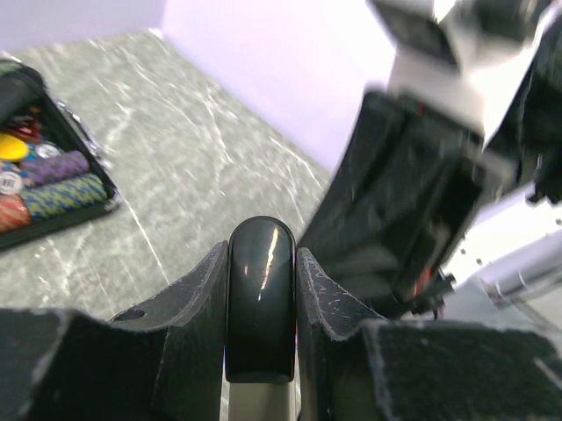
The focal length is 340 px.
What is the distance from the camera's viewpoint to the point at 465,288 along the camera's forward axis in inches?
28.93

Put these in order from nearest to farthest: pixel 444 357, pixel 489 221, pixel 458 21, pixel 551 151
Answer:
pixel 444 357
pixel 458 21
pixel 551 151
pixel 489 221

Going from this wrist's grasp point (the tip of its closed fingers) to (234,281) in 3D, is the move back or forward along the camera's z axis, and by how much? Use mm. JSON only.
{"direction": "back", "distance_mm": 48}

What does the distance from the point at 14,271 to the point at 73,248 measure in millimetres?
62

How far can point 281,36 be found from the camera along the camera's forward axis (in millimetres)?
700

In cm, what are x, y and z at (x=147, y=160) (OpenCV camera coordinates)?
(-21.5, -8.6, 55.8)

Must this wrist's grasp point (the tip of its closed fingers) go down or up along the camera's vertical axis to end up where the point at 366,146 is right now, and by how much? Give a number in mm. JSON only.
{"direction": "up", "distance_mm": 49}

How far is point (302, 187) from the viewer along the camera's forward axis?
0.696m

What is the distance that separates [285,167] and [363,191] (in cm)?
54.9

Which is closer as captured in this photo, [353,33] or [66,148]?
[66,148]

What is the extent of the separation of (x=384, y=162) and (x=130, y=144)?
0.503 metres

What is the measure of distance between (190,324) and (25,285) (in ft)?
1.316

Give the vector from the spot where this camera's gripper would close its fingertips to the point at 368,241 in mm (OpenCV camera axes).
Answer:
(50, -3, 22)

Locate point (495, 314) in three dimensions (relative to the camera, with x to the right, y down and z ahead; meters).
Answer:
(0.461, 0.217, 0.726)

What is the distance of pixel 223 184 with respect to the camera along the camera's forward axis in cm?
60.1

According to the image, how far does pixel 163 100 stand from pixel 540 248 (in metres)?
0.815

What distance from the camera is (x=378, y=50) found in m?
0.630

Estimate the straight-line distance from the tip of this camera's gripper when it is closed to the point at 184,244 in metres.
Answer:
0.369

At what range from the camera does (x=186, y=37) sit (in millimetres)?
809

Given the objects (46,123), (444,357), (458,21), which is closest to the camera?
(444,357)

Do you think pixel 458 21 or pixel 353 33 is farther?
pixel 353 33

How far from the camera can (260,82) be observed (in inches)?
30.64

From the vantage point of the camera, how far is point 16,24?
55.2 centimetres

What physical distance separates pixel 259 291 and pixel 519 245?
45.2cm

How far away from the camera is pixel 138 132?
0.587 m

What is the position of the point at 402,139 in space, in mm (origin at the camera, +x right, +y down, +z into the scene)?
(55, -33, 154)

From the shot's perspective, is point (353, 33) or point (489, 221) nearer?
point (489, 221)
